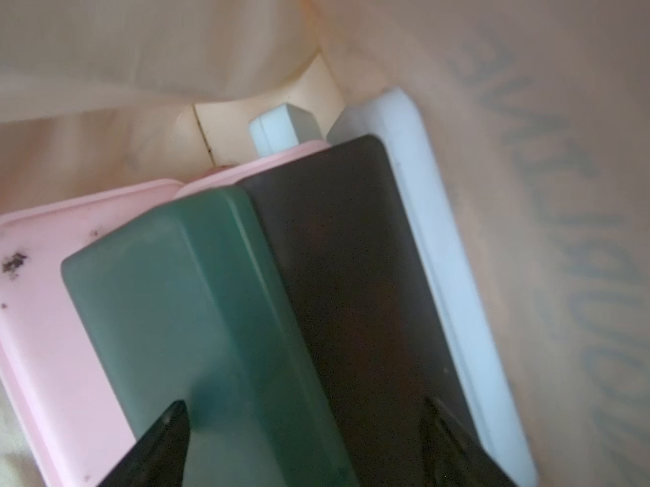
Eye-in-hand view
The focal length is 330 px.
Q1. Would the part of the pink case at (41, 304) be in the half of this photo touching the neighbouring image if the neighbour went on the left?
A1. Yes

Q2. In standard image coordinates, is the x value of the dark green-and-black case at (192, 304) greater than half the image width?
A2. No

